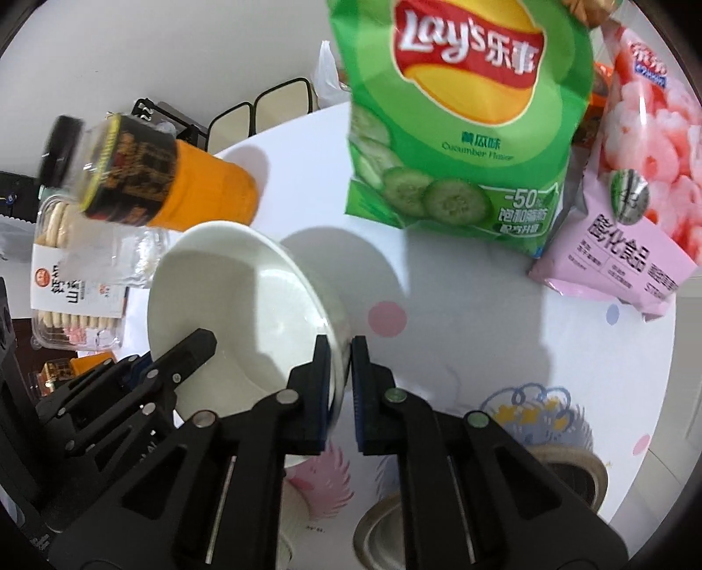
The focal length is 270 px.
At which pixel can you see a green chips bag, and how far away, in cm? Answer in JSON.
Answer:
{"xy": [461, 110], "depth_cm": 7.2}

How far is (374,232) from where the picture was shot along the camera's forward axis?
173mm

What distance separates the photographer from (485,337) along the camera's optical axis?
0.15m

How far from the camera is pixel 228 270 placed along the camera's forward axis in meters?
0.15

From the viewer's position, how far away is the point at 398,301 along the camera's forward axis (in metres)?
0.17

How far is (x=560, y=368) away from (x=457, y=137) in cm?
16.0

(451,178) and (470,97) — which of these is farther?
(451,178)

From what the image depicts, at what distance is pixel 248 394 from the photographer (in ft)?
0.49

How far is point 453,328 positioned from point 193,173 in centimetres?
18.7

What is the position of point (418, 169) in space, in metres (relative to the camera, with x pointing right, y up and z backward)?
(0.032, 0.042, -0.098)

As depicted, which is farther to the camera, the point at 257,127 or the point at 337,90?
the point at 257,127

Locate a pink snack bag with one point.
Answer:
[636, 176]

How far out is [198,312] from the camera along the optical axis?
0.15m

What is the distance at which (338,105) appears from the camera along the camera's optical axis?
0.602ft

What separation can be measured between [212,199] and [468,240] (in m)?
0.17

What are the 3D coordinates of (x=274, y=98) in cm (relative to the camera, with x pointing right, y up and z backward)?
(-21.3, 59.1, -74.7)

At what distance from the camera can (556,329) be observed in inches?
5.09

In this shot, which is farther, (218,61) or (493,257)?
(218,61)

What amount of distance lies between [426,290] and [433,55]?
130mm
